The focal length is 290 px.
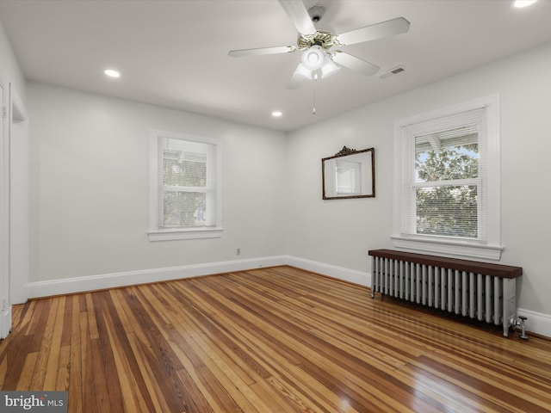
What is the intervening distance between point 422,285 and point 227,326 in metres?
2.17

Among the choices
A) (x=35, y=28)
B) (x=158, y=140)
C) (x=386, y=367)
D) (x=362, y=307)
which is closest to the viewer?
(x=386, y=367)

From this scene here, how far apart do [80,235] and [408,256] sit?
164 inches

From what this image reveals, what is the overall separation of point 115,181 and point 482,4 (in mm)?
4430

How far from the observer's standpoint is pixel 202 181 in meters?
4.89

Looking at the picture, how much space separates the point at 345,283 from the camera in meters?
4.45

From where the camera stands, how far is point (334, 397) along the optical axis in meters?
1.73

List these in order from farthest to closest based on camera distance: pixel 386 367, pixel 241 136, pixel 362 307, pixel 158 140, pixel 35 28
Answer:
pixel 241 136 → pixel 158 140 → pixel 362 307 → pixel 35 28 → pixel 386 367

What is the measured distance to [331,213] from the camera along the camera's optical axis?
4891 millimetres

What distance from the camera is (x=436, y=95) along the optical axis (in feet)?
11.5

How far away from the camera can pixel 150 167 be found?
4359 mm

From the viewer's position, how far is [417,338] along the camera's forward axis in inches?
101

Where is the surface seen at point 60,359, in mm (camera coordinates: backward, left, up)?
(-2162, 1603, -1140)

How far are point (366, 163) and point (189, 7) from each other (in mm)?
3029

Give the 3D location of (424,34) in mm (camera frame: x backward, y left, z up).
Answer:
(-2566, -1315, 1521)

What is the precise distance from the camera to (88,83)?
3600 millimetres

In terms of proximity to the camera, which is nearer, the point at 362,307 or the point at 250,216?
the point at 362,307

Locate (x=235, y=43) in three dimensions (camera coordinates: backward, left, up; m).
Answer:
(-2.72, 0.38, 1.53)

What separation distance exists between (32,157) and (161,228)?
1794mm

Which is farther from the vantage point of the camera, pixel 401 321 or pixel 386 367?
pixel 401 321

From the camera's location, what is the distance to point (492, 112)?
3010 mm

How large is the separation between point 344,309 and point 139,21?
11.3 feet

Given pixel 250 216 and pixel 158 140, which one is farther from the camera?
pixel 250 216
